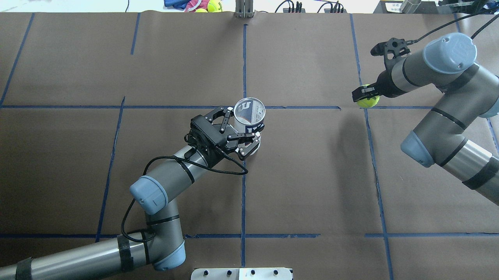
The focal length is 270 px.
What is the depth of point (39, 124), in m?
0.867
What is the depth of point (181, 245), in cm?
62.8
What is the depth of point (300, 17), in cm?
103.4
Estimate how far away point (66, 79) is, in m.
0.931
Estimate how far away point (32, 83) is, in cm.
92.2
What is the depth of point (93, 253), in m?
0.547
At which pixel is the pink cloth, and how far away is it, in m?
(190, 4), 1.168 m
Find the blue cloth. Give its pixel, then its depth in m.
(181, 4), 1.174 m
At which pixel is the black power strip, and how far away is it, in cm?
(287, 7), 115.1 cm
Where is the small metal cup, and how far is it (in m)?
(407, 5), 1.077 m
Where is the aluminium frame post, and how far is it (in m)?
(244, 8), 0.992 m
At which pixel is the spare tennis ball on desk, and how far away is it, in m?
(213, 6), 1.111 m
